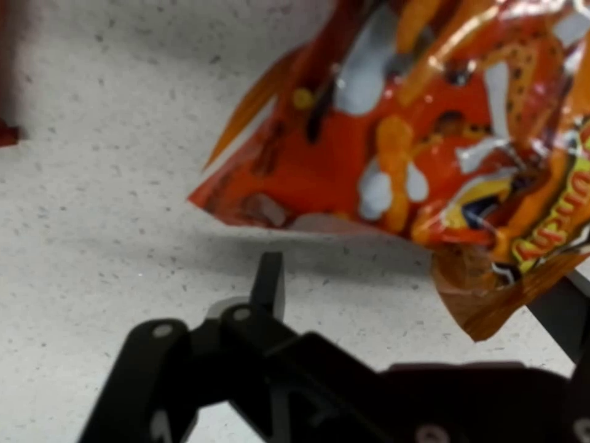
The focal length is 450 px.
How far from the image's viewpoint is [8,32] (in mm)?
130

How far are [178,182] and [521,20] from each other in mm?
113

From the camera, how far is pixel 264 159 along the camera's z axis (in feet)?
0.300

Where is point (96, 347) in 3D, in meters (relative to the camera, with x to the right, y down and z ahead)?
(-0.094, 0.060, 0.219)

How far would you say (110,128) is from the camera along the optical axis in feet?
0.474

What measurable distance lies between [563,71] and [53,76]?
0.133 m

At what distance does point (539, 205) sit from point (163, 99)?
10.6 centimetres

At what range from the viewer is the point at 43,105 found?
14.3 cm

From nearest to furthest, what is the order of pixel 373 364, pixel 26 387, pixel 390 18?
pixel 390 18, pixel 373 364, pixel 26 387

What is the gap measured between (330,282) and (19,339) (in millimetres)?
156

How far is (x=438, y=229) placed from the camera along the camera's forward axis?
94 millimetres

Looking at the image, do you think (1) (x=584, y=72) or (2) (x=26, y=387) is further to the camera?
(2) (x=26, y=387)

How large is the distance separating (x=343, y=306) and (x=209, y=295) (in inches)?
2.19

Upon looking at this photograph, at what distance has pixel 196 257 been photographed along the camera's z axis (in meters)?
0.175

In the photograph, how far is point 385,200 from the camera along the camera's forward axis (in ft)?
0.295

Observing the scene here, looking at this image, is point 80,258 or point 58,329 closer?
point 80,258

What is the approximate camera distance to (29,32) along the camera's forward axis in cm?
12.9

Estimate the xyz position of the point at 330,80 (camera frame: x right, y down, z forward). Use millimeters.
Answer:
(6, -25, 81)

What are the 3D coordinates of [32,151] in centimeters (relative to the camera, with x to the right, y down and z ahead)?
(-8.6, -2.3, 15.4)

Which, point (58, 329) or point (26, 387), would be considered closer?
point (58, 329)

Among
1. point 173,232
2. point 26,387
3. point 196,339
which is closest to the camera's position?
point 196,339

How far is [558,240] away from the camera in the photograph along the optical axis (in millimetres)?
95
